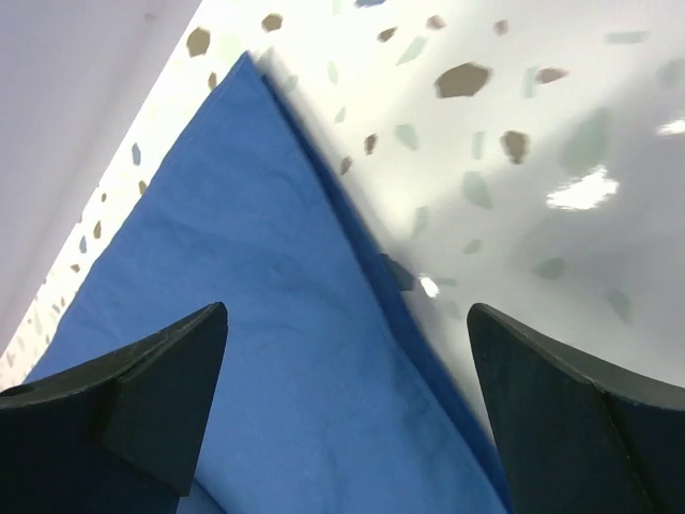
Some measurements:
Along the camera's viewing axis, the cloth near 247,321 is 24.4 cm out.
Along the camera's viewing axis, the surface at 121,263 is 31.2 cm out.
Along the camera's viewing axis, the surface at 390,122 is 18.1 cm out.
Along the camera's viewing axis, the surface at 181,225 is 26.4 cm out.
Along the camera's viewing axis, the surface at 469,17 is 15.5 cm out.
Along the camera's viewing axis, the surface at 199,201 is 25.0 cm out.
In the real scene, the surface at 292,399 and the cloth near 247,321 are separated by 5.1 cm, point to point.
